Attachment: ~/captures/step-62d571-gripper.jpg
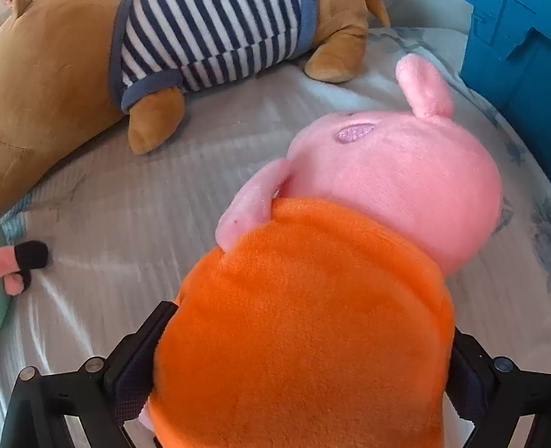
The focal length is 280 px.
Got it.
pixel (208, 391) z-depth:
64 mm
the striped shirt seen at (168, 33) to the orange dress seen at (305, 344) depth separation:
82 mm
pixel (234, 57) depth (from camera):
180 mm
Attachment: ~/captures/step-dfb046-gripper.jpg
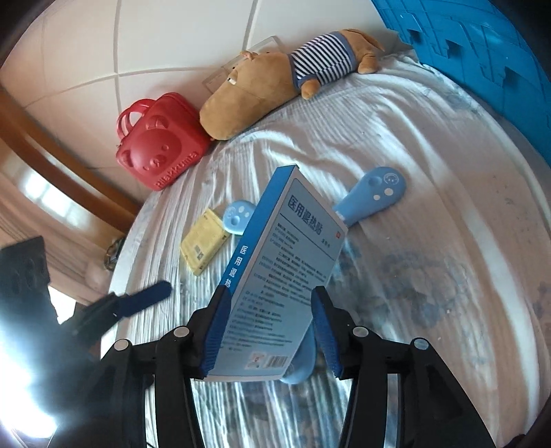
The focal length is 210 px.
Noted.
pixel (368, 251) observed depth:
191 mm
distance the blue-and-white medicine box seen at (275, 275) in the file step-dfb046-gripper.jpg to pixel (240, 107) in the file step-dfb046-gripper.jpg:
437 mm
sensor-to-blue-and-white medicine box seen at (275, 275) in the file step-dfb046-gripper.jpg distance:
134 mm
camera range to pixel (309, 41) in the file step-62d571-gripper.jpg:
193 mm
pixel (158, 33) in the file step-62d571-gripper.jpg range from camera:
145 mm
